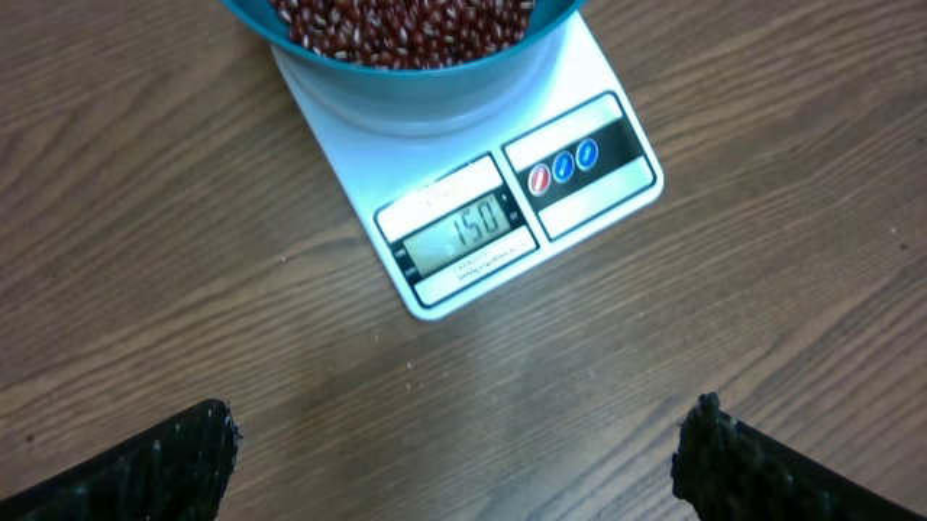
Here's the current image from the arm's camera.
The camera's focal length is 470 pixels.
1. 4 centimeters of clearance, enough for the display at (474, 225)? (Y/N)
Y
